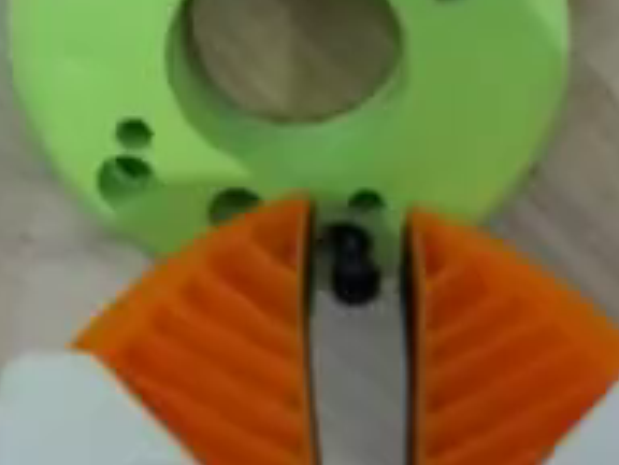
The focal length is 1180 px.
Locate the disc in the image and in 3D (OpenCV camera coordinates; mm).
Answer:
(294, 1), at (-2, -39, 197)

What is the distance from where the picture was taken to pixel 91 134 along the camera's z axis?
0.634 feet

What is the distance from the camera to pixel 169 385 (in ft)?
0.543

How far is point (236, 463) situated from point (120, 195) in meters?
0.062

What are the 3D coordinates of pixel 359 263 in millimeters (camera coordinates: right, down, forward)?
(8, 5, 199)

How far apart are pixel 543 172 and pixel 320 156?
4.4 centimetres

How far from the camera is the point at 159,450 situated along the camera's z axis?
15.1cm

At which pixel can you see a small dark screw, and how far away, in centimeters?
(349, 250), 19.9 centimeters

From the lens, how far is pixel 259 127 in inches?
7.97

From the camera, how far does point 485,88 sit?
188mm

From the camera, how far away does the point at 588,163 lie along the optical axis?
0.698ft

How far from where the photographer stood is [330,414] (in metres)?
0.245

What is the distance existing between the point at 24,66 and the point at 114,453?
70 millimetres

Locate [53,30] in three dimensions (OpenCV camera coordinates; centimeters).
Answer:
(-4.1, -3.2, 18.8)

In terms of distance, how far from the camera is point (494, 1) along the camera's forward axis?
0.607ft
